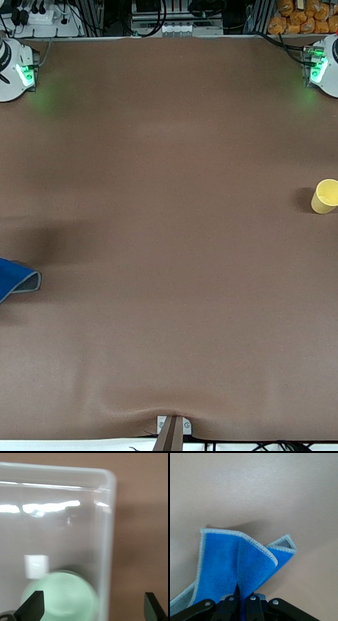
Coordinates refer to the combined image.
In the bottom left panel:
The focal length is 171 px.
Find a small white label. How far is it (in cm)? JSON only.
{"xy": [36, 565], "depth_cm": 32.1}
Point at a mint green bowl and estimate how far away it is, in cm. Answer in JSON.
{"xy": [62, 605], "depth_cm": 33.5}
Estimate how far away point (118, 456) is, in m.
0.307
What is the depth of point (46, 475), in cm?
24.1
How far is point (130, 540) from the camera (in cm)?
33.4
